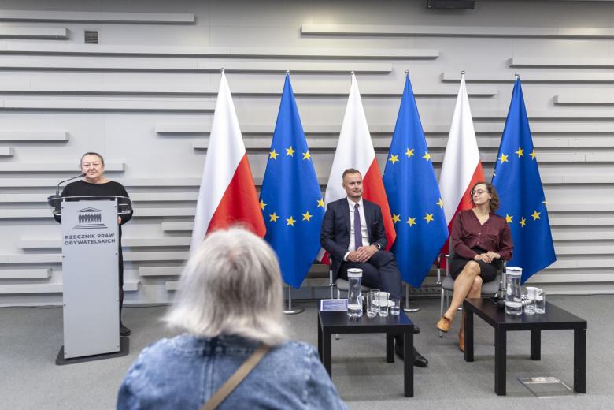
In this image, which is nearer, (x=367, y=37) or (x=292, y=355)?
(x=292, y=355)

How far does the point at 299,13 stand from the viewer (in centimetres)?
461

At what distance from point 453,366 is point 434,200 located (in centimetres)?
155

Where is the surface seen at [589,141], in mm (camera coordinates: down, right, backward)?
(-632, 2816, -4773)

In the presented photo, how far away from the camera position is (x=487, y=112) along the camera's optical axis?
15.5ft

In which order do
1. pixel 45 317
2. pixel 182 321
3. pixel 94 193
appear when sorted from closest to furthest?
pixel 182 321 → pixel 94 193 → pixel 45 317

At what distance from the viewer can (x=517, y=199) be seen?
4.32m

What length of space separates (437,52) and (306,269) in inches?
96.1

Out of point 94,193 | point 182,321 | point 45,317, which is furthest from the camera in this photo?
point 45,317

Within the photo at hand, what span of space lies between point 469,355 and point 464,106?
230 cm

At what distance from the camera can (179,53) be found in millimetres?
4488

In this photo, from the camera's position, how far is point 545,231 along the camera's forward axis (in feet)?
14.4

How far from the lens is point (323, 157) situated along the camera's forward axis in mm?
4660

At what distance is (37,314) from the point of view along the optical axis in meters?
4.26

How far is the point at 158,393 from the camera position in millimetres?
976

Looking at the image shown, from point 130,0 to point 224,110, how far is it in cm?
146

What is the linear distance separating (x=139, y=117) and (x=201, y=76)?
27.6 inches

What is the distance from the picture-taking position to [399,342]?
3.23 meters

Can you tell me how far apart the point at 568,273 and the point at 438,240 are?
1714mm

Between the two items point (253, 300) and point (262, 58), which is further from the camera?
point (262, 58)

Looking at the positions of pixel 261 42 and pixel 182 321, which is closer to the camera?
pixel 182 321

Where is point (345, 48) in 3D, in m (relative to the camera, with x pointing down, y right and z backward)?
(-1.51, 0.38, -4.62)

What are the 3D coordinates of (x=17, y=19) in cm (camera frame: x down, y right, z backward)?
(-170, -265, -439)
